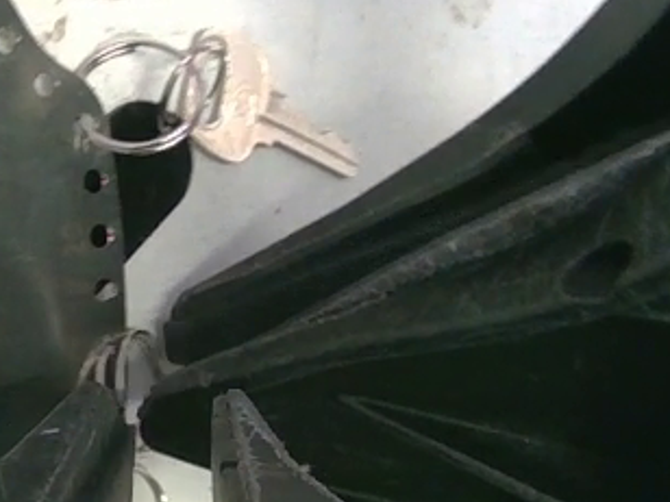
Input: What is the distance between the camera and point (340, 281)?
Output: It's 16.5 centimeters away.
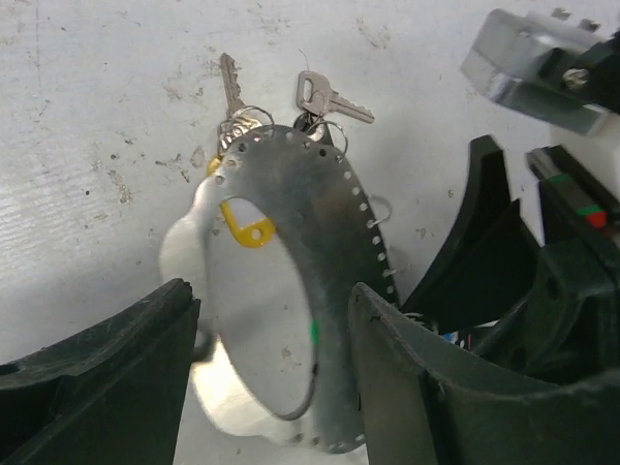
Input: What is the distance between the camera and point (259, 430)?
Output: It's 21.7 centimeters away.
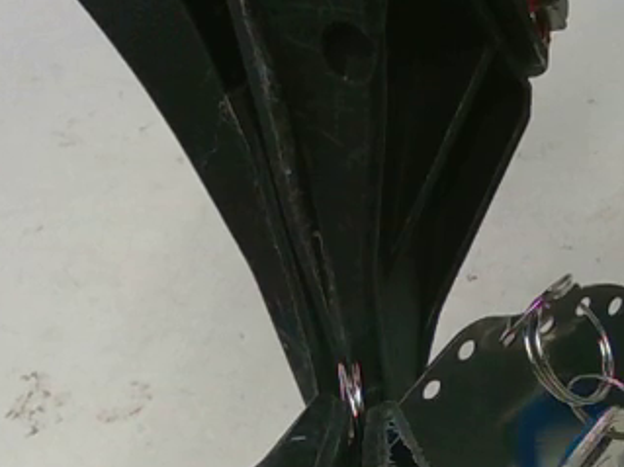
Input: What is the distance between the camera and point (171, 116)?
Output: It's 15.0 centimeters away.
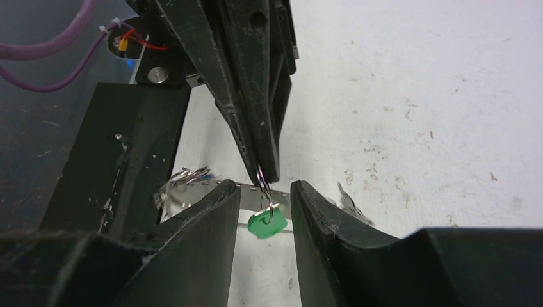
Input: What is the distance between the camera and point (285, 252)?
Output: It's 31.6 centimeters away.
